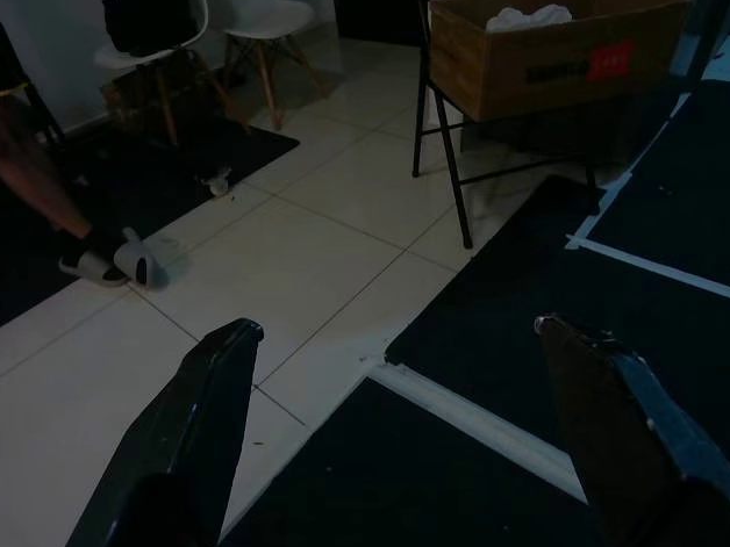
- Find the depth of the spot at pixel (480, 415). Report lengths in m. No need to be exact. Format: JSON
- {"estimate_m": 0.93}
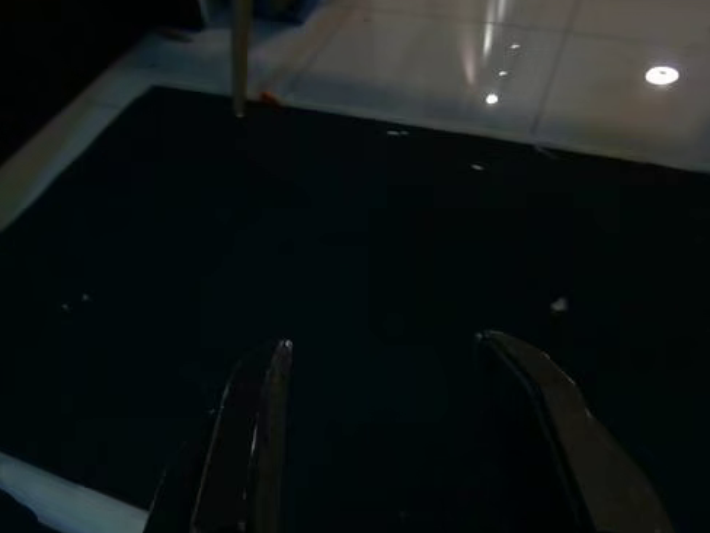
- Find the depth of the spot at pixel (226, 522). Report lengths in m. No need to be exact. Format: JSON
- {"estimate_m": 0.07}
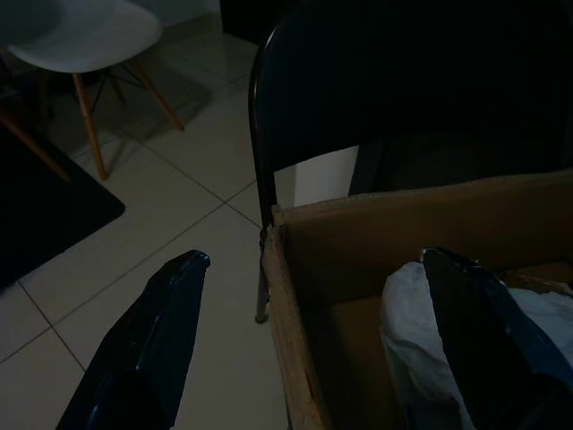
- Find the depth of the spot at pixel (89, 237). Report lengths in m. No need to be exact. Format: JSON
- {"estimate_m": 1.03}
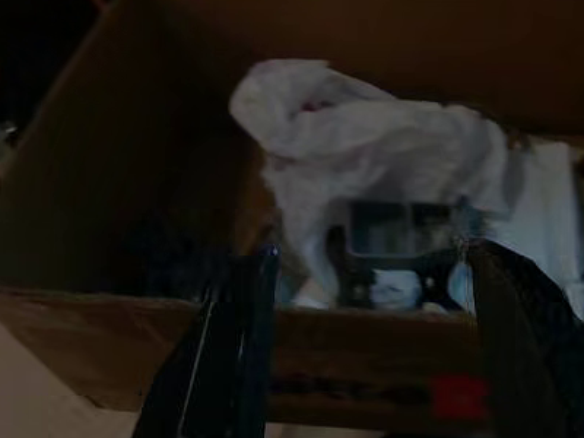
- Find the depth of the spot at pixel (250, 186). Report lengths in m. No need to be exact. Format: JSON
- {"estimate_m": 0.54}
